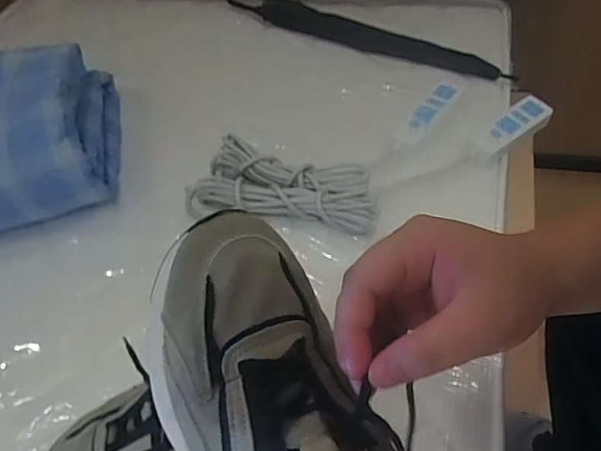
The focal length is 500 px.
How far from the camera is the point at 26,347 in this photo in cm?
70.6

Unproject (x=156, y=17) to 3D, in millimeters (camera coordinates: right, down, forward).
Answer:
(-288, -428, 1132)

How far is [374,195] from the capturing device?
72.3cm

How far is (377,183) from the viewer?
0.73m

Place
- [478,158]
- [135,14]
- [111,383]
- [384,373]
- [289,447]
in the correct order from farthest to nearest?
[135,14]
[478,158]
[111,383]
[289,447]
[384,373]

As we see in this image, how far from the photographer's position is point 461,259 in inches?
8.93

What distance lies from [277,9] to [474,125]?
49.8cm

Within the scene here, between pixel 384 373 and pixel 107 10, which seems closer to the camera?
pixel 384 373

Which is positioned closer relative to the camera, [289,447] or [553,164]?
[289,447]

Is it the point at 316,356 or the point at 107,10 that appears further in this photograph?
the point at 107,10

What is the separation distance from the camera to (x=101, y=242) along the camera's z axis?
789 mm

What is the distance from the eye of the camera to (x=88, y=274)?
0.77 metres

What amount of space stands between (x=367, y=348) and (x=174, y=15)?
3.436ft

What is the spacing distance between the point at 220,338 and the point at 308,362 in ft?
0.16

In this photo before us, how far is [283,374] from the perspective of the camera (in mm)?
269

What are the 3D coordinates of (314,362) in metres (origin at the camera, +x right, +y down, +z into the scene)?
(0.009, 0.077, 0.277)

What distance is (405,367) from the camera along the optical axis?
221 millimetres

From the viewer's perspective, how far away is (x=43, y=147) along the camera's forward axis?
73.3cm

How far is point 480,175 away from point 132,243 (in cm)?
53.6

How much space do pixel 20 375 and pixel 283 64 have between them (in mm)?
680

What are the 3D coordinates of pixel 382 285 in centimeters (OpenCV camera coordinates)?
(3.9, 2.8, 23.0)

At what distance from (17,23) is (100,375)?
83.8 centimetres

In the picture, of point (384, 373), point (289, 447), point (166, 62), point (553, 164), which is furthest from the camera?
point (553, 164)
